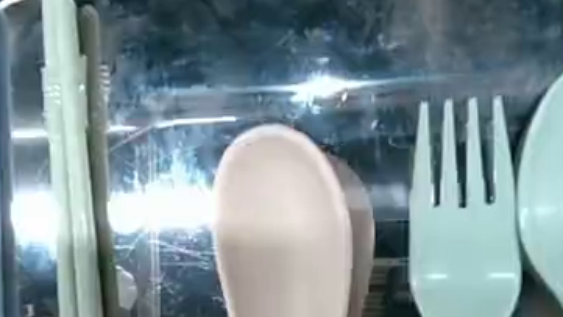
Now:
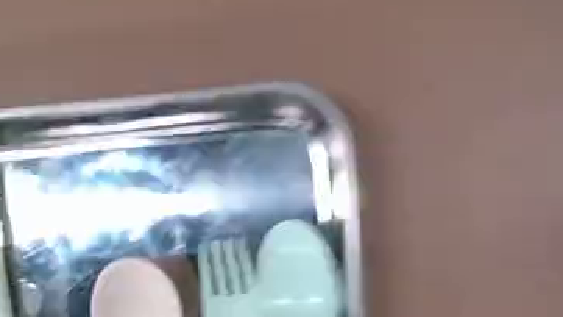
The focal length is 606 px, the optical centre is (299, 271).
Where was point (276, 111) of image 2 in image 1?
out of view
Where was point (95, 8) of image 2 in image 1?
out of view
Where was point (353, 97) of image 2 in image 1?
out of view
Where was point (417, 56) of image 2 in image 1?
out of view
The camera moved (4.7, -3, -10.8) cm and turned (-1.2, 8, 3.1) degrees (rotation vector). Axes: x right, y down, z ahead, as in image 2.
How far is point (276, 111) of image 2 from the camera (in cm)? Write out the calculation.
Match in image 1: out of view, so can't triangulate
Depth ~ 24.9 cm
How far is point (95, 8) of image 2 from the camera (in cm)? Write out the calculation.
Match in image 1: out of view, so can't triangulate
Depth ~ 25.7 cm
